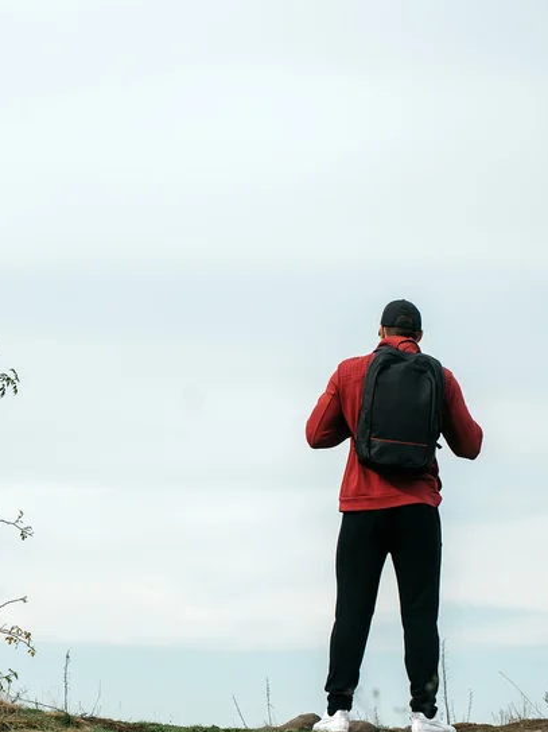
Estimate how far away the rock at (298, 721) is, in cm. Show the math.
Edges: (277, 728), (319, 718)
Real size: about 32.7 cm
Apparent size = sqrt((319 - 277)^2 + (728 - 718)^2) = 43 px
Focal length: about 1320 px
Distance from the camera = focal length * real size / apparent size = 1320 * 32.7 / 43 = 1003.8 cm
